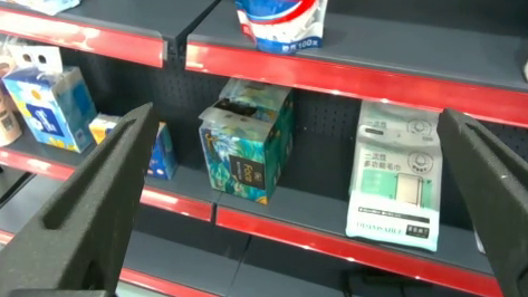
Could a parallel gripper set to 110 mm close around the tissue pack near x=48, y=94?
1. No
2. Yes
1.
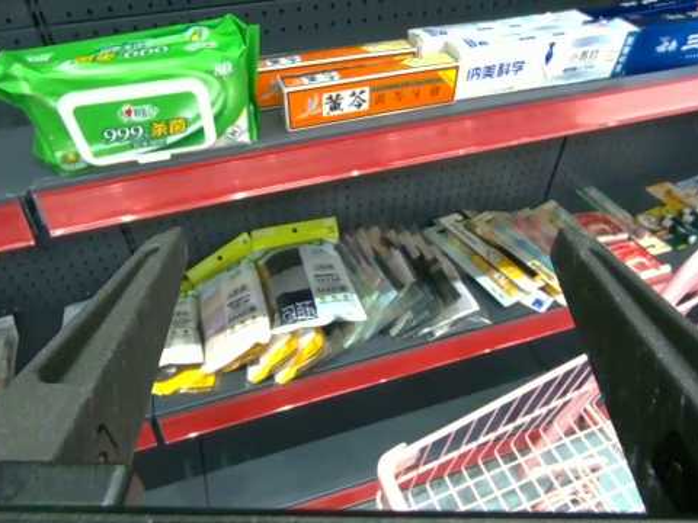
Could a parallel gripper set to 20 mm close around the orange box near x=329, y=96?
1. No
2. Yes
1.
